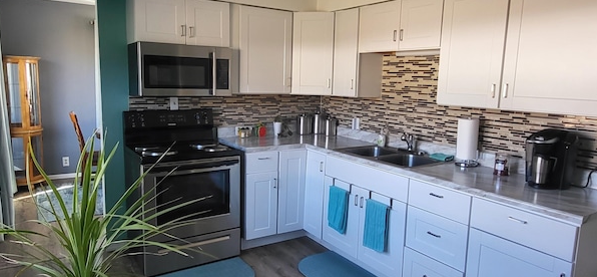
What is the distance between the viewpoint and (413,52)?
3049mm

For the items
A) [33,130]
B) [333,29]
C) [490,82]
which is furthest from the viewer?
[33,130]

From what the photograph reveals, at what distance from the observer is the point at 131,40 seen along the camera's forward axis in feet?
10.4

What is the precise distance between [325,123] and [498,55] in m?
1.94

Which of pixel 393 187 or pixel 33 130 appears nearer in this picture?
pixel 393 187

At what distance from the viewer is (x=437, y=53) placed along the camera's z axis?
2.91 meters

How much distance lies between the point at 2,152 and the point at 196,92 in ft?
5.15

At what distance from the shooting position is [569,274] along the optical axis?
1884 millimetres

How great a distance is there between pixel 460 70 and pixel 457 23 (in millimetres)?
301

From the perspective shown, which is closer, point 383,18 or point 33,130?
point 383,18

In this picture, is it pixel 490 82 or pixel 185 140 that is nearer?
pixel 490 82

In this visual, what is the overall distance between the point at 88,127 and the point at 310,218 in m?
3.80

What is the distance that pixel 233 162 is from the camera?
322cm

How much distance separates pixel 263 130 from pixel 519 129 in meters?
2.13

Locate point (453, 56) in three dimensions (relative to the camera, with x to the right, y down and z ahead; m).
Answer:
(1.01, -0.53, 2.67)

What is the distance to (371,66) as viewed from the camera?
11.4 ft

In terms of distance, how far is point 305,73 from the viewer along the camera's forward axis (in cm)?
375

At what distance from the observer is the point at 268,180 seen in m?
3.41

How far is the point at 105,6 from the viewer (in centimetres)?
315

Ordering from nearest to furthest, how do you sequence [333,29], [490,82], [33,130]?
1. [490,82]
2. [333,29]
3. [33,130]

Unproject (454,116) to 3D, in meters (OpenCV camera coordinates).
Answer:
(1.15, -0.16, 3.02)

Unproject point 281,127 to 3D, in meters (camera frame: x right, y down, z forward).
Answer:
(-0.16, -0.10, 3.94)

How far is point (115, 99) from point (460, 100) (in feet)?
8.50
